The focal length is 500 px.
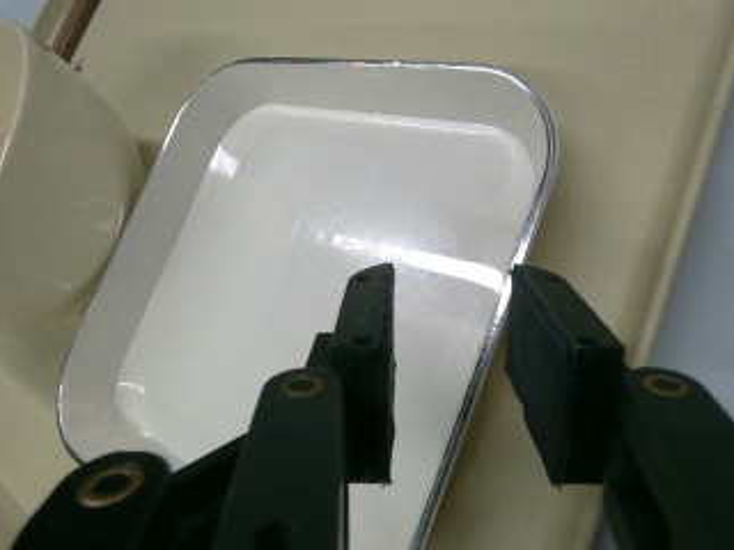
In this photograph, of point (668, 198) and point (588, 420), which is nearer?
point (588, 420)

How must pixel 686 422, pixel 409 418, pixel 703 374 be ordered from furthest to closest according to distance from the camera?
pixel 409 418 → pixel 703 374 → pixel 686 422

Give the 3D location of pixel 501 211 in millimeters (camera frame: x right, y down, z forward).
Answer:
(39, -18, 141)

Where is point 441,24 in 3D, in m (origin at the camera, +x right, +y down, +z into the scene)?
(0.026, -0.088, 0.172)

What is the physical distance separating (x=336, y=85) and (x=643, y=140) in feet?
0.339

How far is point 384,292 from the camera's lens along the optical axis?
0.303 ft

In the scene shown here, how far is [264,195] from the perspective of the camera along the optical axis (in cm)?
19.4

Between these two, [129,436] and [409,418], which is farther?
[129,436]

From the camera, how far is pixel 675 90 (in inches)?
4.87

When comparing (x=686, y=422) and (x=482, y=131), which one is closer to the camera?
(x=686, y=422)

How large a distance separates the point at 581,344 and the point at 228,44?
22.6cm

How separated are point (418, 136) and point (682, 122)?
0.077m

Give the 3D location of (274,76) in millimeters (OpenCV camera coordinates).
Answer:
(-35, -76, 193)

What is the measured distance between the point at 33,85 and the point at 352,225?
107mm

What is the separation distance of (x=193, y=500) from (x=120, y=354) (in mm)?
163

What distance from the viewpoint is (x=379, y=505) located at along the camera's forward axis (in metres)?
0.133

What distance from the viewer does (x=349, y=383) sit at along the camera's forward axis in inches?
2.94

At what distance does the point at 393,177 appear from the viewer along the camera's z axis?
0.541 ft

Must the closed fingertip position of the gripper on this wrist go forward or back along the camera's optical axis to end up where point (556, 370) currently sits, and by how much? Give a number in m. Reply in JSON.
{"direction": "back", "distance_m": 0.040}

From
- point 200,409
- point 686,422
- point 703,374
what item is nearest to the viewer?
point 686,422

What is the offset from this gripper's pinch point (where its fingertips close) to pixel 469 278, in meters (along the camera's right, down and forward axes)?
(0.011, -0.005, 0.029)

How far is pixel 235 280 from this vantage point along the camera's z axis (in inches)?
7.46

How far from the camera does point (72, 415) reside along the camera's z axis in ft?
0.633

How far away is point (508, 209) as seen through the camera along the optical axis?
14.0cm

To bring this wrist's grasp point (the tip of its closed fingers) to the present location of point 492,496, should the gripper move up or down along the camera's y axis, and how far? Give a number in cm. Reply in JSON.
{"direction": "down", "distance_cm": 4.7}

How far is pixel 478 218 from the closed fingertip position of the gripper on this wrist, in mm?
42

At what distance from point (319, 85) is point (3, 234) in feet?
0.363
